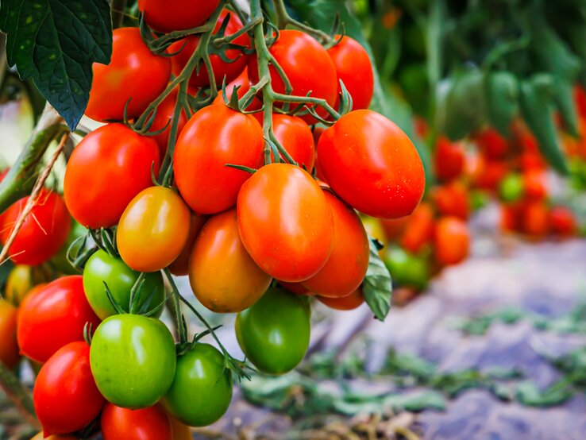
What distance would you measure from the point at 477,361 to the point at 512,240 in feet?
4.46

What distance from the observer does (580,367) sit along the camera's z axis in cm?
131

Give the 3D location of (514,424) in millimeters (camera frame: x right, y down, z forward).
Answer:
(406, 374, 1097)

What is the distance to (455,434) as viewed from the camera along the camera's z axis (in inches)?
41.5

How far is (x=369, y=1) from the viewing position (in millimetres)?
1532

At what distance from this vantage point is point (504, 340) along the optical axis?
1.51 m

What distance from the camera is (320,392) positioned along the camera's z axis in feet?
3.87

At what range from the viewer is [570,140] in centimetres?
276

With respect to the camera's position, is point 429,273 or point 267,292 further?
point 429,273

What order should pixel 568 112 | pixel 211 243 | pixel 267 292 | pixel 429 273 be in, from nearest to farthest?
pixel 211 243, pixel 267 292, pixel 568 112, pixel 429 273

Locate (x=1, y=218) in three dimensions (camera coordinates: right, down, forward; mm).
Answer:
(-314, -1, 646)

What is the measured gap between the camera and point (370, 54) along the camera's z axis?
73 centimetres

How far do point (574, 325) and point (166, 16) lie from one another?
145cm

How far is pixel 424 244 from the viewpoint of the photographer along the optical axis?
1.95 m

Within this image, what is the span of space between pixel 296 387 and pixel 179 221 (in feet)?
2.57

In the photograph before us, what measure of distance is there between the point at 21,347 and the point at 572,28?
162 cm

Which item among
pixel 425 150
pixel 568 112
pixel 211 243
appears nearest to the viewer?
pixel 211 243

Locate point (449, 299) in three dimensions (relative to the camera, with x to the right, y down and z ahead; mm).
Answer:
(518, 264, 1984)

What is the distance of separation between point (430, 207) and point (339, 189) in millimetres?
1536

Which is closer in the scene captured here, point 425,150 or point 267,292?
point 267,292

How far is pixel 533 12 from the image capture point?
1.54 meters

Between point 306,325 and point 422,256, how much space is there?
1.41 metres

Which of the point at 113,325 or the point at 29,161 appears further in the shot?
the point at 29,161
